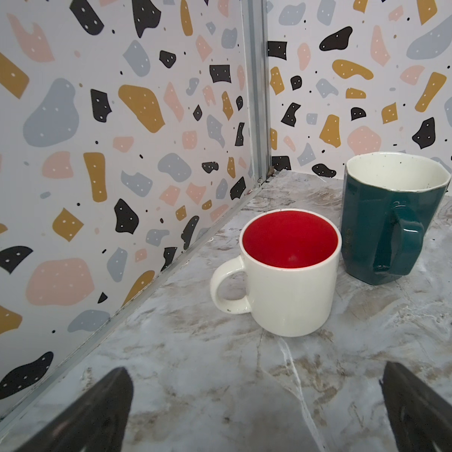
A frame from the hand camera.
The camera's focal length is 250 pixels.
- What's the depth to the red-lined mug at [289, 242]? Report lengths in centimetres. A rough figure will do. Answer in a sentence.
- The camera sees the red-lined mug at [289, 242] at a depth of 25 cm.
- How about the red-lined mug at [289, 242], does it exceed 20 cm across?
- No
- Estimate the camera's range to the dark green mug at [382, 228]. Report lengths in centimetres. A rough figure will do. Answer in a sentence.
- The z-distance from the camera to the dark green mug at [382, 228] is 22 cm.
